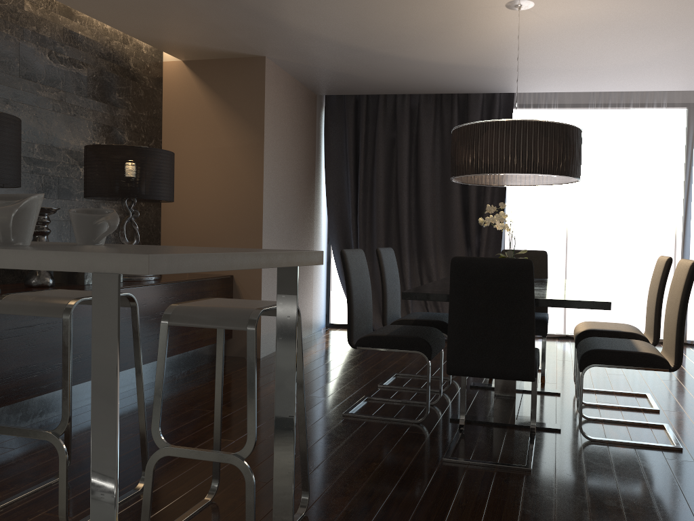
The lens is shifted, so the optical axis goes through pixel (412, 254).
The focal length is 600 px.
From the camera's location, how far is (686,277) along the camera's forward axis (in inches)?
120

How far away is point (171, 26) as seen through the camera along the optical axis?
4240 mm

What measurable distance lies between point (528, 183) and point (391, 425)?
1.79 meters

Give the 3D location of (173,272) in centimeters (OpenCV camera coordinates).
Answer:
(-49, 4, 122)

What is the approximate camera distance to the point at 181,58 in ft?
16.5

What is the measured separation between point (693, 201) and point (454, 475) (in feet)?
15.2

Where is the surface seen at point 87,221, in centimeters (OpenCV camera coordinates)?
(-90, -9, 166)

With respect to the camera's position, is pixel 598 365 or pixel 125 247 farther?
pixel 598 365

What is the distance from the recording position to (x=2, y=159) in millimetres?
3005

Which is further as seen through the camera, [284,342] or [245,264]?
[284,342]

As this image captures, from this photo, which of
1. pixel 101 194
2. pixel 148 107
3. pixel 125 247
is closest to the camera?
pixel 125 247

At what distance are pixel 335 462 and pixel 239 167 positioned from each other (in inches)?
118

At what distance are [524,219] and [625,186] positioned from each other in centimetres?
110

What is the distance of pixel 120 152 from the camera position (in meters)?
4.04

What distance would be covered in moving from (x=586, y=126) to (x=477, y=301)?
4185 mm

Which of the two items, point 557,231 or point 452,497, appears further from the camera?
point 557,231

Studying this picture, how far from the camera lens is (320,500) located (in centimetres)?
235

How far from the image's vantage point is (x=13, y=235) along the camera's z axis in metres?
1.42

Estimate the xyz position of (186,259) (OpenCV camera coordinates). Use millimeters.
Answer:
(-475, 10, 1254)

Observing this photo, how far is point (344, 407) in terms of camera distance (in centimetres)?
363

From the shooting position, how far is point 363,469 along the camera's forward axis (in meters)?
2.67

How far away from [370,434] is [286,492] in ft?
4.59

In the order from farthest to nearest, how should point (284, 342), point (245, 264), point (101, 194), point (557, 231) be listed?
point (557, 231) → point (101, 194) → point (284, 342) → point (245, 264)
